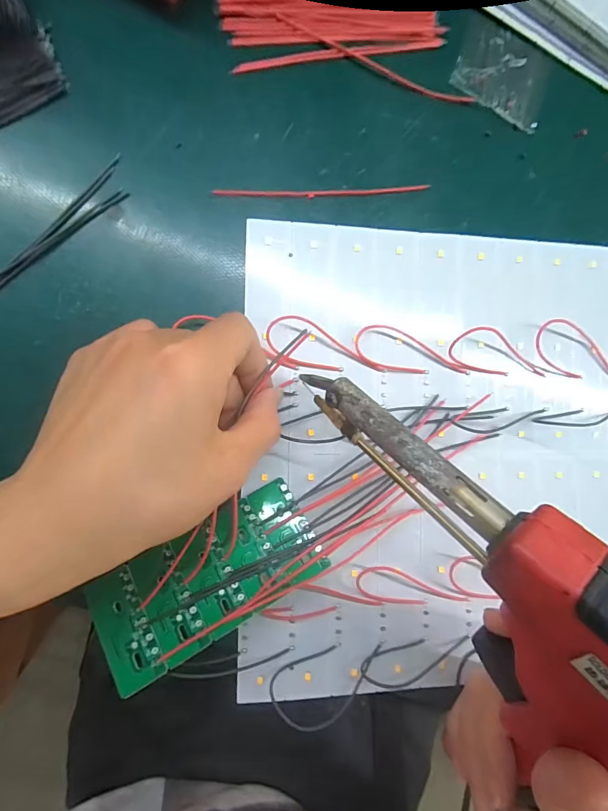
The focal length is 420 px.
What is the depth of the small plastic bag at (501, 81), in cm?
23.3
